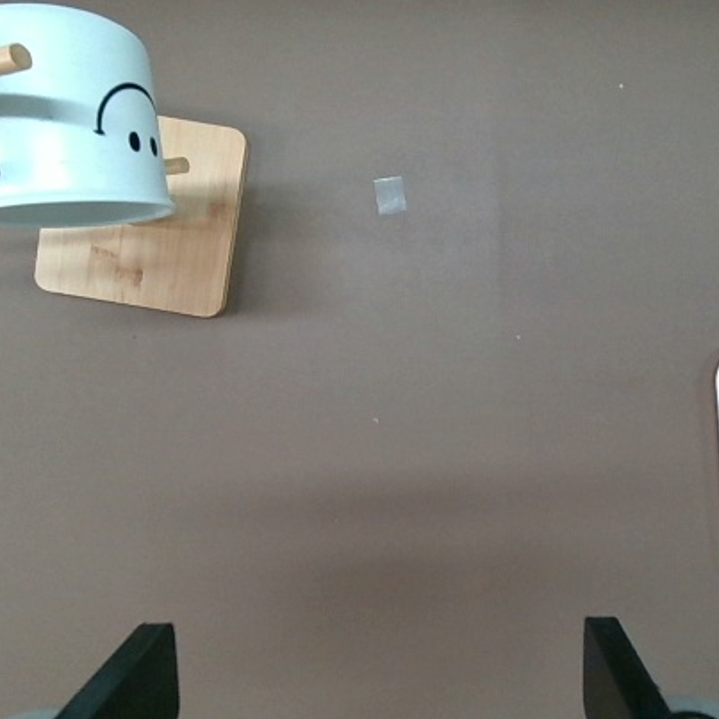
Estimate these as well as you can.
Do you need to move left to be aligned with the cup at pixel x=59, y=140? yes
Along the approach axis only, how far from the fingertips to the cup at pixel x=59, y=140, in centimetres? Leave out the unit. 14.7
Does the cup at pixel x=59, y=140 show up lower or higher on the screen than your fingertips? higher
